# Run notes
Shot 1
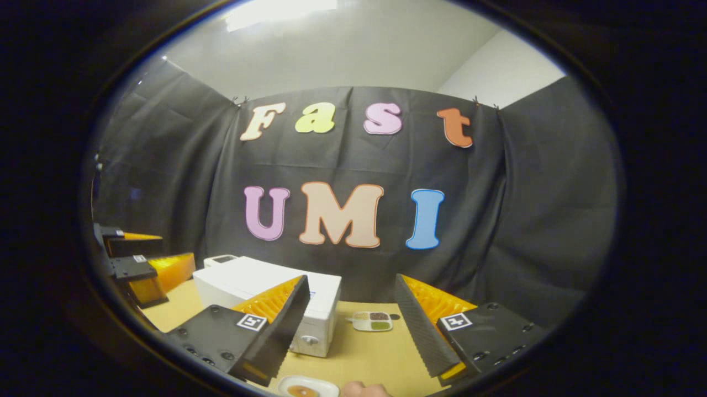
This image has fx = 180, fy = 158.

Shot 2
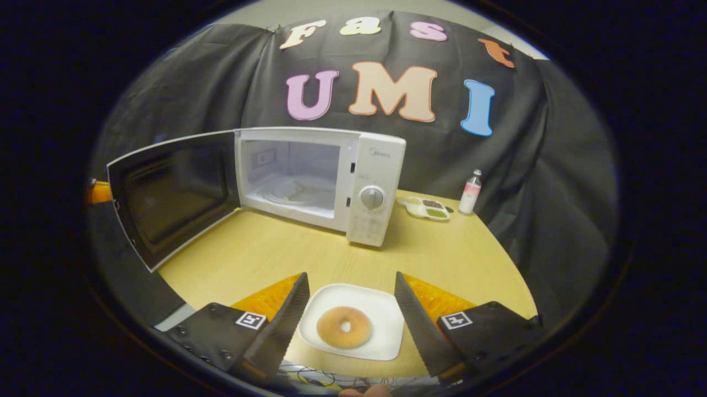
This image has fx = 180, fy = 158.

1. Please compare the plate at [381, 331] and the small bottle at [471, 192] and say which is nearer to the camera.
the plate
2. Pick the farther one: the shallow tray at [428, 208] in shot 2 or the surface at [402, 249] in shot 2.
the shallow tray at [428, 208] in shot 2
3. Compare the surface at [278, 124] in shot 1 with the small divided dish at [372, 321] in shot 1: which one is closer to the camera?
the small divided dish at [372, 321] in shot 1
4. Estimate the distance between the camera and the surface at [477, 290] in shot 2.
9.9in
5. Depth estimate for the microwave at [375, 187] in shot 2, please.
12.3in
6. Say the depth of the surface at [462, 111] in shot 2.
21.7in
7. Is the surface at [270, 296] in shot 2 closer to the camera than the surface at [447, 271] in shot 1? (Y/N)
Y
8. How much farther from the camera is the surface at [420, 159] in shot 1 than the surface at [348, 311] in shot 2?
22.0in
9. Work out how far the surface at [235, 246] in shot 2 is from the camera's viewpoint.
12.3in
